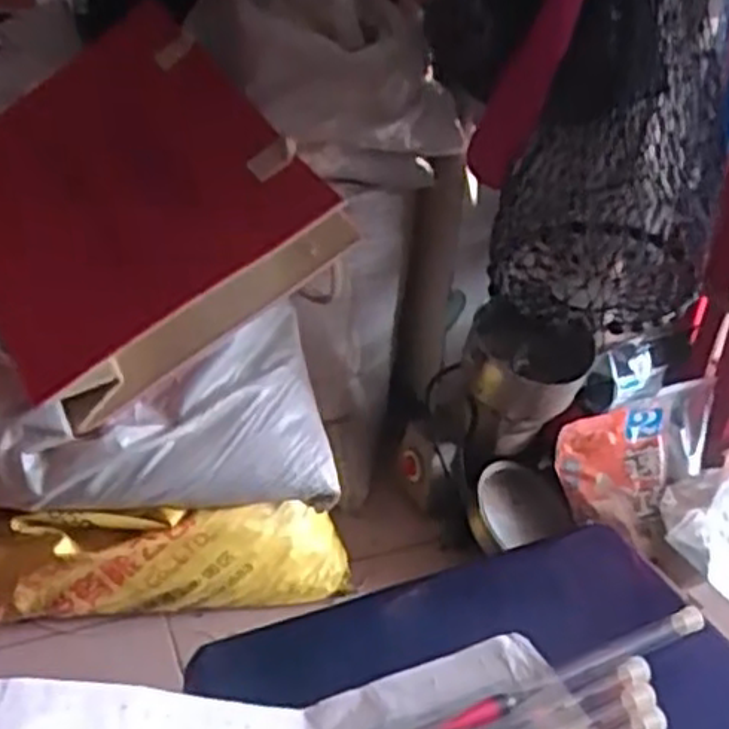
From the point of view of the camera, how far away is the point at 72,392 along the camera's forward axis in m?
0.90

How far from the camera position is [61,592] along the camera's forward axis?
957mm

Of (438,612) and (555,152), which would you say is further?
(555,152)

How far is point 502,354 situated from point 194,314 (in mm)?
418

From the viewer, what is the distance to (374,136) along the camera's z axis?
1040 mm

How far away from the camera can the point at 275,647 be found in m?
0.52

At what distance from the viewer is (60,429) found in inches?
35.40

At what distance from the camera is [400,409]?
1316 millimetres

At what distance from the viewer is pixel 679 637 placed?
21.07 inches

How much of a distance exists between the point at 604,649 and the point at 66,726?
0.998ft

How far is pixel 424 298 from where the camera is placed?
4.090 feet

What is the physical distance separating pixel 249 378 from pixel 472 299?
0.38m

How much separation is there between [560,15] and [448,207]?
0.25 metres

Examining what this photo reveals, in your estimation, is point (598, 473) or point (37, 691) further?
point (598, 473)

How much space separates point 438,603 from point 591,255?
0.68m

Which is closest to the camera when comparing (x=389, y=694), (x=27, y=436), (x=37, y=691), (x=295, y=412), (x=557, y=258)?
(x=37, y=691)

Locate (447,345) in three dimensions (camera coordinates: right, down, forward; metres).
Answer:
(0.115, -0.025, 1.291)

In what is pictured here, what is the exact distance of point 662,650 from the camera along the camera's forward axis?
52.9cm

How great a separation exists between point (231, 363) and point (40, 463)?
8.29 inches

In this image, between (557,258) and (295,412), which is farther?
(557,258)

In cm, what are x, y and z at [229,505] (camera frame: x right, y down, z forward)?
(-14.1, 14.8, 97.8)

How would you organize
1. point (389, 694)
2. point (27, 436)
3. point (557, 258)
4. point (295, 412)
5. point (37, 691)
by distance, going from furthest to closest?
point (557, 258)
point (295, 412)
point (27, 436)
point (389, 694)
point (37, 691)

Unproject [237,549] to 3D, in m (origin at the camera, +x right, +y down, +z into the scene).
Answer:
(-0.136, 0.198, 0.990)
